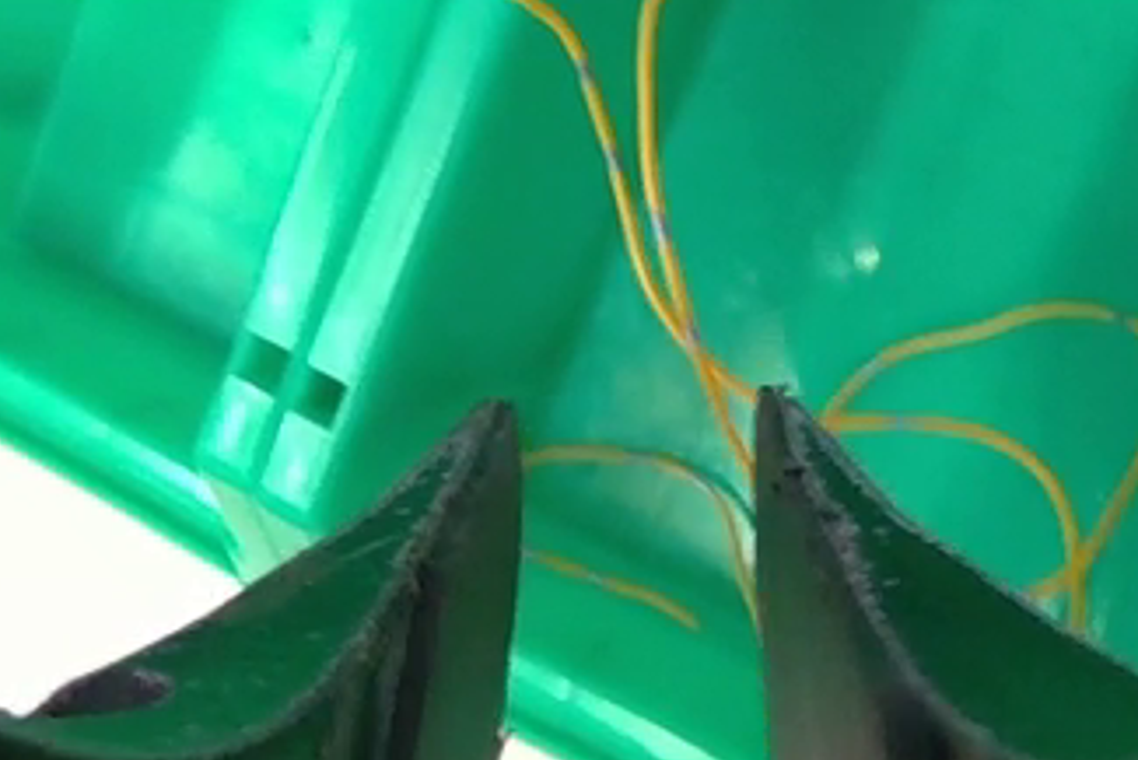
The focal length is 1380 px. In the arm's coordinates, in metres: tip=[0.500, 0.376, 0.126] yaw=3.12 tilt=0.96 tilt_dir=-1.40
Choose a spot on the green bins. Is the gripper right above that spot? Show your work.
Green bins: at (78, 89)
Where the gripper would land: (782, 387)
Offset right in the image ≈ -0.144 m
Offset up in the image ≈ 0.057 m
Image right, in the arm's axes = (cos(yaw), sin(yaw)) = (cos(3.12), sin(3.12)) = (-1.000, 0.022)
Image up, in the arm's axes = (-sin(yaw), cos(yaw)) = (-0.022, -1.000)
Move = offset right × image right + offset up × image up = -0.144 × (-1.000, 0.022) + 0.057 × (-0.022, -1.000) = (0.143, -0.060) m
Target = tip + move = (0.500, 0.376) + (0.143, -0.060) = (0.643, 0.316) m
Distance to move = √(0.143² + (-0.060)²) = 0.155 m
Lined up (within 0.02 m)? 0.155 ≥ 0.02, so no
